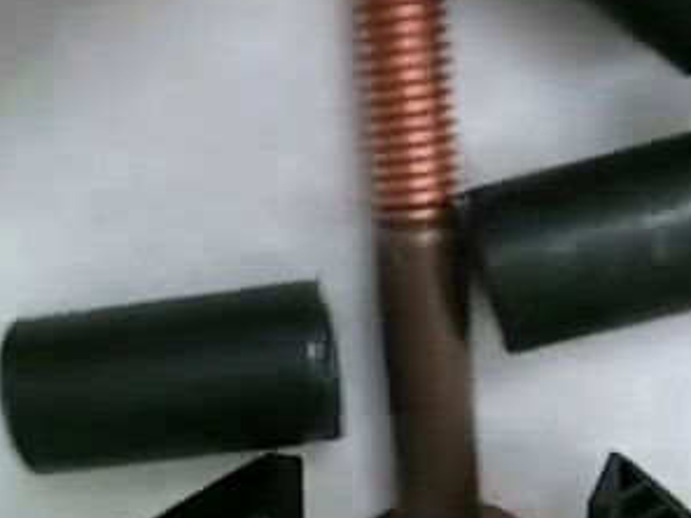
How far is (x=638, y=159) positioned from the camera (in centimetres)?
10.8

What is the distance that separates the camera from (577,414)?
0.13 meters

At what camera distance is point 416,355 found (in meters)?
0.12

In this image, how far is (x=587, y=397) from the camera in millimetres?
127

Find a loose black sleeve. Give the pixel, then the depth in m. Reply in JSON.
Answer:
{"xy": [171, 379], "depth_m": 0.115}

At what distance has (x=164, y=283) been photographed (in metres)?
0.13

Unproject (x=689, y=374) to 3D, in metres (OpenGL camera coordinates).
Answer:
(0.041, -0.014, -0.125)

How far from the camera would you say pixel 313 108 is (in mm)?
119

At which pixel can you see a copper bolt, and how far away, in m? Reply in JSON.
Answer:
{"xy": [412, 283], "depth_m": 0.116}

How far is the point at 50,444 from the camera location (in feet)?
0.39

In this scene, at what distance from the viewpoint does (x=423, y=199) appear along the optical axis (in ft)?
0.37

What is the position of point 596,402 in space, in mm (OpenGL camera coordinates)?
(31, -17, -127)

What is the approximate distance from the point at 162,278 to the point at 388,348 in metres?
0.03

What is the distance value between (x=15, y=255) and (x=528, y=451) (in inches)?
2.62

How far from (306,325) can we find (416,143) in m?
0.02

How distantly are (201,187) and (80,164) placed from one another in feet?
0.05
